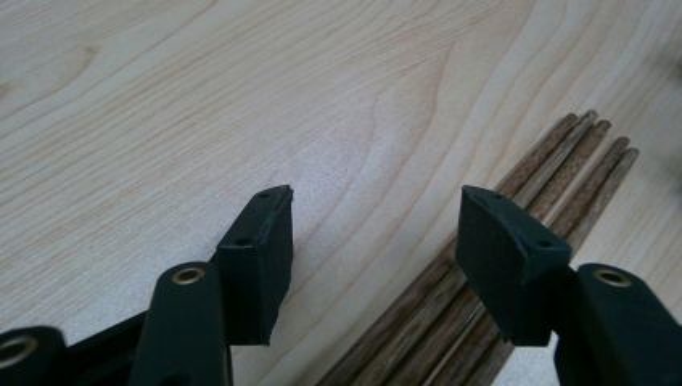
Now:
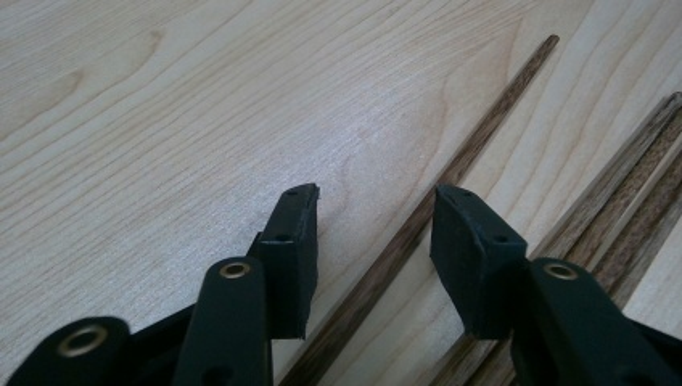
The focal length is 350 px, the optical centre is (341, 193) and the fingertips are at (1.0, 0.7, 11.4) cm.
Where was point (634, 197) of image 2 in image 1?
[550, 211]
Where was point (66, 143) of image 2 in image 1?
out of view
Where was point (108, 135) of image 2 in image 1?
[29, 149]
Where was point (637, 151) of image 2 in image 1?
[551, 166]
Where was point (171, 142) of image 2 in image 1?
[96, 156]
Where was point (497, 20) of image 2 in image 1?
[430, 43]
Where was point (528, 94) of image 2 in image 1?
[455, 110]
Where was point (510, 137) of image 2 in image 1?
[437, 153]
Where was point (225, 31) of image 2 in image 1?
[162, 48]
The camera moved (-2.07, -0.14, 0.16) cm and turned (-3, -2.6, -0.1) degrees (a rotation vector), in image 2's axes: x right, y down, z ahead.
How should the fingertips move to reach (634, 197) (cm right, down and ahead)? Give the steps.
Match in image 1: (550, 211)
Lens distortion: small
Corrected for the turn = (550, 211) rotated by (3, 2.6, 0.1) degrees = (572, 193)
Shift in x = 572 − 634 = -62 px
Pixels from centre = 572 − 341 = 231 px
Depth = (focal length × move right − pixels from centre × move ahead) ÷ shift = (350 × (-2.07) − 231 × 0.16) ÷ (-62) = (-724.5 − 36.96) ÷ (-62) = -761.46 ÷ (-62) = 12.3 cm
Right of the camera = (x − centre x) × depth ÷ focal length = (634 − 341) × 12.3 ÷ 350 = 10.3 cm
Down from the camera = (y − centre y) × depth ÷ focal length = (197 − 193) × 12.3 ÷ 350 = 0.1 cm
From the fingertips = (right, down, depth) − fingertips = (10.3, 0.1, 12.3) − (1.0, 0.7, 11.4) = (9.3, -0.6, 0.9) cm
Between the fingers? no
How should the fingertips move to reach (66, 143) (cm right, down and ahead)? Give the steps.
Match in image 1: out of view, so can't triangulate
Estimated depth ≈ 12.0 cm
Right of the camera = (x − centre x) × depth ÷ focal length = (66 − 341) × 12.0 ÷ 350 = -9.4 cm
Down from the camera = (y − centre y) × depth ÷ focal length = (143 − 193) × 12.0 ÷ 350 = -1.7 cm
From the fingertips = (right, down, depth) − fingertips = (-9.4, -1.7, 12.0) − (1.0, 0.7, 11.4) = (-10.4, -2.4, 0.6) cm
Between the fingers? no
